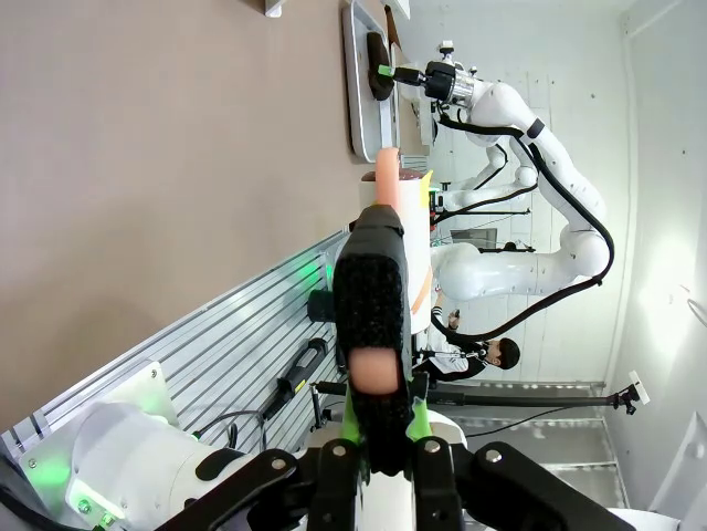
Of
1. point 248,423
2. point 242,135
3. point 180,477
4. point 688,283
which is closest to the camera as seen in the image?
point 180,477

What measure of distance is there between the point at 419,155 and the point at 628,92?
8.407 ft

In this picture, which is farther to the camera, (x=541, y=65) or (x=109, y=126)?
(x=541, y=65)

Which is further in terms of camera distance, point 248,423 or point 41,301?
point 248,423

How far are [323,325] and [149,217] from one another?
75.7cm

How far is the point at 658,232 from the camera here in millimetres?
2918

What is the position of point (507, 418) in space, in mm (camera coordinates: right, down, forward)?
(1588, 1512, 3735)

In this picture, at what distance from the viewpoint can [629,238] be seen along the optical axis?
11.401ft

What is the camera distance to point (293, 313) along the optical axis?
2.916 ft

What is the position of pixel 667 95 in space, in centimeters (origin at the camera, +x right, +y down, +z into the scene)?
(274.5, -153.1, 247.4)

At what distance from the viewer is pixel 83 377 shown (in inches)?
9.22

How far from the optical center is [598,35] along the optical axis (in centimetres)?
304.1

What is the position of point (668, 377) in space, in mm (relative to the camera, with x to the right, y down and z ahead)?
(2634, 886, 2525)

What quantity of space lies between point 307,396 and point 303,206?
52.4cm

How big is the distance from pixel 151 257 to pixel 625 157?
14.216 ft

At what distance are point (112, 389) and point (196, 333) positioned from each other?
0.178 m

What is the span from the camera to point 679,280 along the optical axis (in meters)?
2.533

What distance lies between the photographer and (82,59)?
0.213m

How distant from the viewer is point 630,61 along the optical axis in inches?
117.98

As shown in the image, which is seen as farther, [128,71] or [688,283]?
[688,283]

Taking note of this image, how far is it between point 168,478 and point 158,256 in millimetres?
206

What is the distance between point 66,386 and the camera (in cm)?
21.9

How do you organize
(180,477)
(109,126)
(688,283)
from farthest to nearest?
(688,283), (180,477), (109,126)
